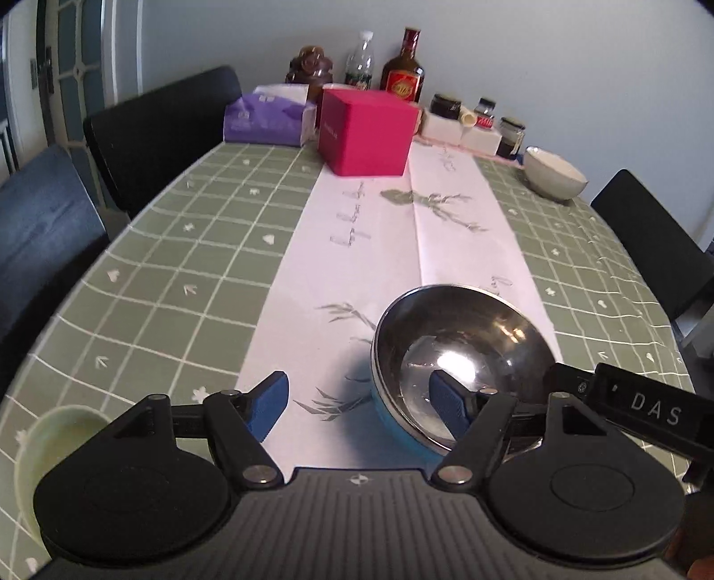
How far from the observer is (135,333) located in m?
0.239

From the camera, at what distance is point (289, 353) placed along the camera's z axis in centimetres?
25.6

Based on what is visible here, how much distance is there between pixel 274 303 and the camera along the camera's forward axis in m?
0.290

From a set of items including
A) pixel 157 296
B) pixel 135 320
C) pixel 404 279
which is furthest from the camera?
pixel 404 279

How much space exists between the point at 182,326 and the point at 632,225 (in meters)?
0.803

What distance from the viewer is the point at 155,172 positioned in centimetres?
41.3

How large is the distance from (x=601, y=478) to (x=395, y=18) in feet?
2.817

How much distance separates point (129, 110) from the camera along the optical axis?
350 millimetres

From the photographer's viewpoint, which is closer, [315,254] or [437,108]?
[315,254]

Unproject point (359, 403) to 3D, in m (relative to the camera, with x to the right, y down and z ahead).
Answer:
(0.001, 0.077, 0.235)

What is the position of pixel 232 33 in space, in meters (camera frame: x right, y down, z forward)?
(-0.319, -0.671, 0.605)

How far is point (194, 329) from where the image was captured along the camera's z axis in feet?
0.835

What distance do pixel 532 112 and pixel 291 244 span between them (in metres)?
0.753

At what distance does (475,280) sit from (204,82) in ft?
1.994

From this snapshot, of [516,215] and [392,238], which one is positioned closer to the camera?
[392,238]

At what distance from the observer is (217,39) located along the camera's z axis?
0.613 m

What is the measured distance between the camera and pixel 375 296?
0.315 meters

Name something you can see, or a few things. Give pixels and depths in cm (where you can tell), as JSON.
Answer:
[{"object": "tablecloth", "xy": [169, 285], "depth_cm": 28.3}, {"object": "magenta box", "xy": [366, 131], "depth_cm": 43.7}, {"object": "pale green dish", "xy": [57, 445]}, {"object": "cream bowl", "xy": [555, 173], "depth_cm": 53.1}, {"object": "white runner", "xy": [366, 267], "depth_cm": 34.3}, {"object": "purple-and-white tissue pack", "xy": [268, 117], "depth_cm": 49.9}]
